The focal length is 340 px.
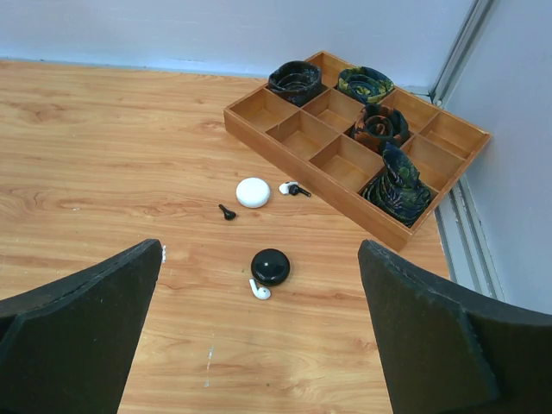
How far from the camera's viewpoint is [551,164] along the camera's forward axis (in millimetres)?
406

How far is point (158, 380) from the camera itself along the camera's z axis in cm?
35.5

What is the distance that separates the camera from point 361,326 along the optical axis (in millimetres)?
395

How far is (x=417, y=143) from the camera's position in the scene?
0.530 m

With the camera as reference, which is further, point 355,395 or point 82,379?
point 355,395

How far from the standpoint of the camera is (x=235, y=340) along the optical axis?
0.382m

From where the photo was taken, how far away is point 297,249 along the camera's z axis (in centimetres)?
45.3

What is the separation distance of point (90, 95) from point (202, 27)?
250mm

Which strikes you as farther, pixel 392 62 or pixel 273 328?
pixel 392 62

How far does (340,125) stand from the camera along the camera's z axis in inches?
23.05

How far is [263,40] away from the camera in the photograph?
654mm

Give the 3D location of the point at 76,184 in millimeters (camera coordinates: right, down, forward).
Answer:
(-301, -32, 508)

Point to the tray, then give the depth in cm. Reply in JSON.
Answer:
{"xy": [293, 164], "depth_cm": 50.0}

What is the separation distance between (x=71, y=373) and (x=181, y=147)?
50.3cm

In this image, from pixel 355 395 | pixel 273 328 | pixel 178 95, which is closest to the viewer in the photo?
pixel 355 395

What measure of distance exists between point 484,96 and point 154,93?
1.933ft

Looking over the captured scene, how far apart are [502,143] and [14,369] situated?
0.601 meters

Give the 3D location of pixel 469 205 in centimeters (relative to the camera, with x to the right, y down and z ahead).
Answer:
(31.4, 0.1, 53.4)
